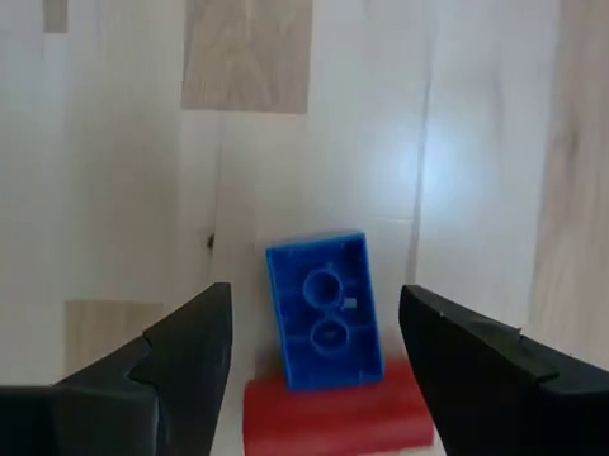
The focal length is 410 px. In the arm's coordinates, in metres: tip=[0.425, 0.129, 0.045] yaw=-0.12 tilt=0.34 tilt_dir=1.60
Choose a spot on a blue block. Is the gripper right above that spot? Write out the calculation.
Blue block: pixel (319, 267)
Going straight down, the gripper lands at: (318, 286)
Offset right in the picture ≈ 0.000 m
Offset up in the picture ≈ 0.006 m
Picture right, in the arm's axes = (cos(yaw), sin(yaw)) = (cos(-0.12), sin(-0.12)) = (0.993, -0.120)
Picture up, in the arm's axes = (-sin(yaw), cos(yaw)) = (0.120, 0.993)
Move = offset right * picture right + offset up * picture up = 0.000 * (0.993, -0.120) + 0.006 * (0.120, 0.993) = (0.001, 0.006) m
Goal = tip + move = (0.425, 0.129) + (0.001, 0.006) = (0.426, 0.135) m
Length of the move = sqrt(0.001^2 + 0.006^2) = 0.006 m
Lined up (within 0.02 m)? 0.006 < 0.02, so yes
